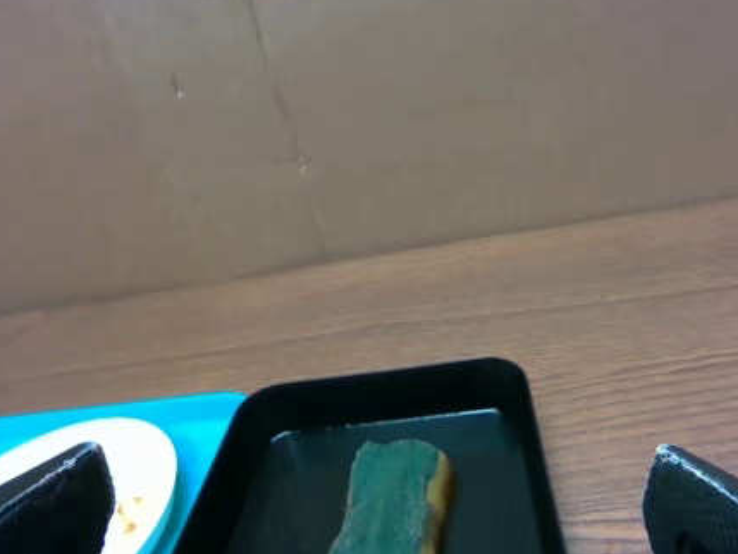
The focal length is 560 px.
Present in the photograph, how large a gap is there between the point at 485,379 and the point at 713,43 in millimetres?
401

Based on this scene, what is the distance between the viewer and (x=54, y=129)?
611mm

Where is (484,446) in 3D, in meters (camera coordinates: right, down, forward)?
(0.070, 0.103, 0.338)

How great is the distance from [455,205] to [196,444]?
0.359 metres

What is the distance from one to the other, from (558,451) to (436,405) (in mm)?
80

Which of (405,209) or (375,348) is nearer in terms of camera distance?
(375,348)

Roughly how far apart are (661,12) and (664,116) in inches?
3.77

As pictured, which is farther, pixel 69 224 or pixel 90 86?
pixel 69 224

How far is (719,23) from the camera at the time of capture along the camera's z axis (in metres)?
0.496

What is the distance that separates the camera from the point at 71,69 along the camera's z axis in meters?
0.576

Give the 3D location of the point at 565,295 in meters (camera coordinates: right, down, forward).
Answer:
(0.170, 0.016, 0.481)

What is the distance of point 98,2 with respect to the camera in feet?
1.774

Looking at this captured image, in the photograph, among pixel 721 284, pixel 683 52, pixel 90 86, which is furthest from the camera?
pixel 90 86

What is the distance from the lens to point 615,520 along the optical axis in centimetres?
28.0

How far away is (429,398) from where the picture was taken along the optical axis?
14.40 inches

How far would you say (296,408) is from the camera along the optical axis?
37.9cm

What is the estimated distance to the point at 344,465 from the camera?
0.349 metres

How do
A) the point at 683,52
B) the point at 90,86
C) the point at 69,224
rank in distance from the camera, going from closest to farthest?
1. the point at 683,52
2. the point at 90,86
3. the point at 69,224

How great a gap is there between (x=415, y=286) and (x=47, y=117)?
0.440 meters

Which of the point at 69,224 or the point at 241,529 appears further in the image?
the point at 69,224

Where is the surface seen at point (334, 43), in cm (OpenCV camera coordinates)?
(-3.3, -22.6, 53.8)

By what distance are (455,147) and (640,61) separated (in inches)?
7.48

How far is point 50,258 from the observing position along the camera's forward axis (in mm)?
697
